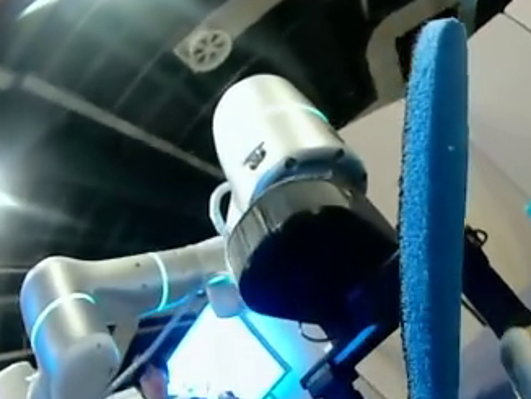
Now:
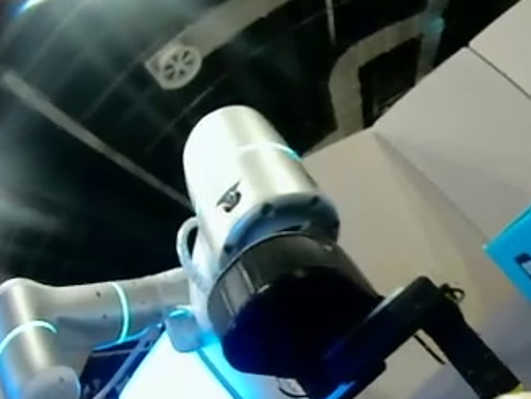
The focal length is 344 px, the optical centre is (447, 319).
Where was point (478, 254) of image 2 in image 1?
[521, 216]
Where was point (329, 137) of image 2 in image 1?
[371, 106]
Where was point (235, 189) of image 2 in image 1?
[260, 148]
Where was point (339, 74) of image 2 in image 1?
[376, 45]
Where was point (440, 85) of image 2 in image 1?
[480, 51]
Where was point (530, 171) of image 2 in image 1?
out of view
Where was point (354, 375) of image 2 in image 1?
[376, 318]
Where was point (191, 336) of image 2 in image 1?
[231, 301]
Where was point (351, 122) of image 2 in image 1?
[391, 91]
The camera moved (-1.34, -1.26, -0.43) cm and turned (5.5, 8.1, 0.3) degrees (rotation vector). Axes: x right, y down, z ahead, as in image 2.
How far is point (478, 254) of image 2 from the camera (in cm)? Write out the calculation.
Same point in image 1: (521, 216)
Lens distortion: small
With the camera's turn undone = (521, 216) rotated by (-5.5, -8.1, -0.3) degrees = (470, 253)
Disparity in x = 470 - 478 = -8 px, too small to triangulate
Estimated depth ≈ 185.9 cm
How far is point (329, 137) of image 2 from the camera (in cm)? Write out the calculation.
Same point in image 1: (371, 106)
Lens distortion: too large to triangulate
Estimated depth ≈ 462.4 cm
